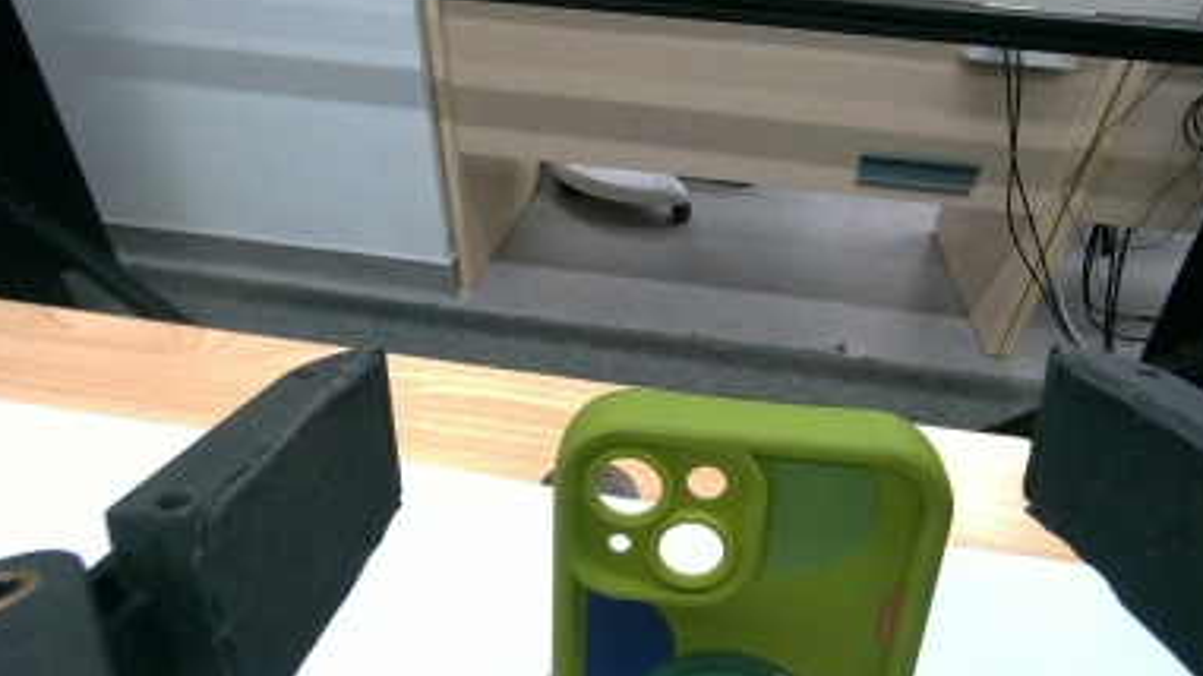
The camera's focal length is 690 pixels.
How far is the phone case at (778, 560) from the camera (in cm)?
13.3
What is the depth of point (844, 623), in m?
0.139
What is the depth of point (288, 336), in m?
1.425
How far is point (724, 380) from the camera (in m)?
1.381
